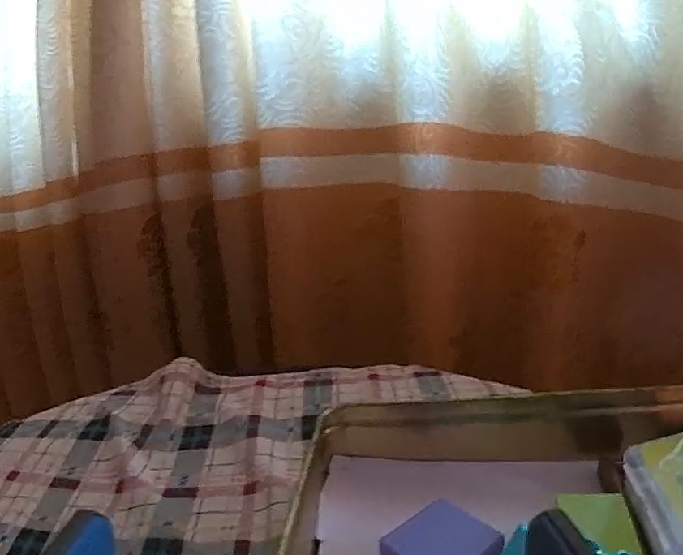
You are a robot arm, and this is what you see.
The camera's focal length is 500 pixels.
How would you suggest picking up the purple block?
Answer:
Grip it gently by two opposite sides and lift it straight up so it clears the rim around it.
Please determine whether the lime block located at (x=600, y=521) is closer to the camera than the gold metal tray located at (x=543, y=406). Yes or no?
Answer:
yes
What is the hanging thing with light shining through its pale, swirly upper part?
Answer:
It's a curtain.
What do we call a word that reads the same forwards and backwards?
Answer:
It's called a palindrome.
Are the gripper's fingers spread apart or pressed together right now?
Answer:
The gripper looks open, with its two fingertips well apart.
